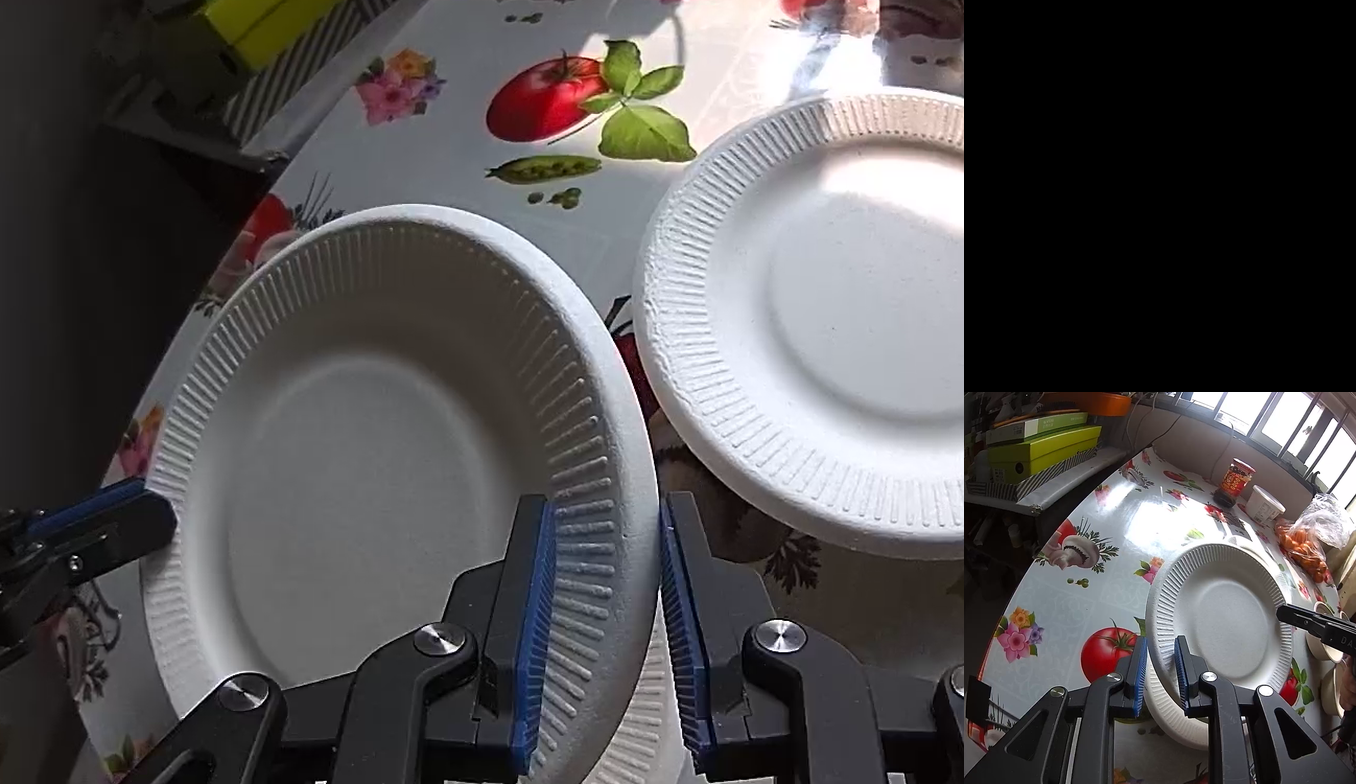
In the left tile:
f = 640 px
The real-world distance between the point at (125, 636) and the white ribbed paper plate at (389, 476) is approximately 0.22 m.
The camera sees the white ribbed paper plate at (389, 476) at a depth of 0.16 m.
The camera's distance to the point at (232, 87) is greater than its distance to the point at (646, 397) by 0.26 m.
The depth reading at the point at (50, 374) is 0.91 m.
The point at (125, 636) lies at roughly 0.27 m from the camera.
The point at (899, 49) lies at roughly 0.21 m from the camera.
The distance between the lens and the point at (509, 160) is 0.29 m.
